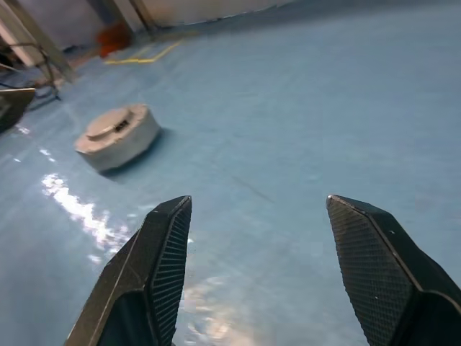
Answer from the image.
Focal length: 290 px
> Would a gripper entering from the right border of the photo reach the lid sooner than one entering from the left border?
no
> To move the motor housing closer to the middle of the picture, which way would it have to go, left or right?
right
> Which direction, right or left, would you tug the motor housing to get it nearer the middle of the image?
right
